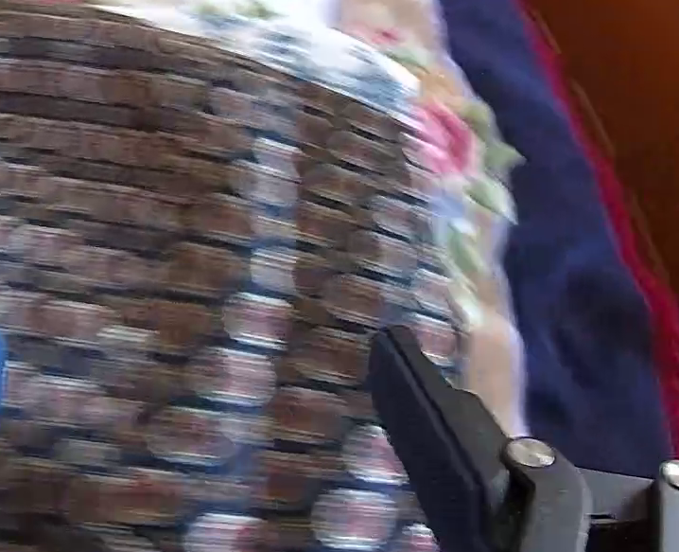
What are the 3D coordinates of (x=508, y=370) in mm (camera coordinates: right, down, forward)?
(155, 88, 513)

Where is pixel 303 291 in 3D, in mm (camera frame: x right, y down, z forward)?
(-12, 5, 191)

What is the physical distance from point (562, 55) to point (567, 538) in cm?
164.8

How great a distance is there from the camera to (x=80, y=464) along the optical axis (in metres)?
0.149

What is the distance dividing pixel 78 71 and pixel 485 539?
22.3 centimetres

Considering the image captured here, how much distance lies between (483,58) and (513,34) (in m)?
0.101

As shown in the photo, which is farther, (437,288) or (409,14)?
(409,14)

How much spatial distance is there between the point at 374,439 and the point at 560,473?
9.7 cm

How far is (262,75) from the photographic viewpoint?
9.00 inches

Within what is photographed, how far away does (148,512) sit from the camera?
0.146 metres

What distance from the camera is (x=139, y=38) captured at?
221mm

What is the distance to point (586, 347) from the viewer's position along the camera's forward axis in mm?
530

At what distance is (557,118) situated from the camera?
69.3 cm

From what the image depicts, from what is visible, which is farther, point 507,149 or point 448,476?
point 507,149

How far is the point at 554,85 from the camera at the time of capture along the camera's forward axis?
0.744 m

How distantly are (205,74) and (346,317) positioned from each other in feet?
0.372

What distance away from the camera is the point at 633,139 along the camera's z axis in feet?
3.952

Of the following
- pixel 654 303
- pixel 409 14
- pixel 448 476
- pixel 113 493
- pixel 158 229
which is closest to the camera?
pixel 448 476

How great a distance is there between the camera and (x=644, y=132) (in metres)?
1.162

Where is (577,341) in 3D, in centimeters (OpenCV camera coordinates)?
(23.3, 6.9, 53.3)

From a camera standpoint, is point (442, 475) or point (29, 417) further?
point (29, 417)

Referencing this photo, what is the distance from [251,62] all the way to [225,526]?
179 mm

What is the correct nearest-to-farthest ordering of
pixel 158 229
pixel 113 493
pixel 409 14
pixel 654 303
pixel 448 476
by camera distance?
pixel 448 476, pixel 113 493, pixel 158 229, pixel 654 303, pixel 409 14
